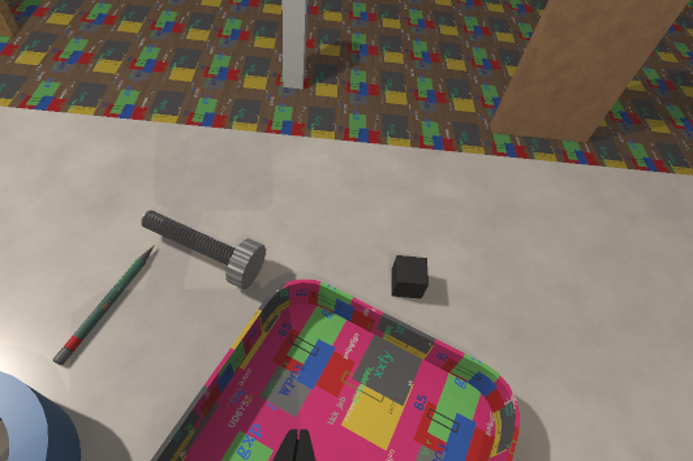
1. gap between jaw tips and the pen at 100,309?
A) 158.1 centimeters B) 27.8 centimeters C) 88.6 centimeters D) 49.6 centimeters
B) 27.8 centimeters
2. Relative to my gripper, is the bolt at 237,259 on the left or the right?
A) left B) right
A) left
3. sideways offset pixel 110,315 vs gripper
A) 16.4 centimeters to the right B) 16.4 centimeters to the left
B) 16.4 centimeters to the left
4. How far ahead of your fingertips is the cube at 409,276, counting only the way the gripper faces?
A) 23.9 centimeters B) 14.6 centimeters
A) 23.9 centimeters
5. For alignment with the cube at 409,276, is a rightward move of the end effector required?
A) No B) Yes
B) Yes
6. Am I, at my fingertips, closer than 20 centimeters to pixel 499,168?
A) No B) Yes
A) No
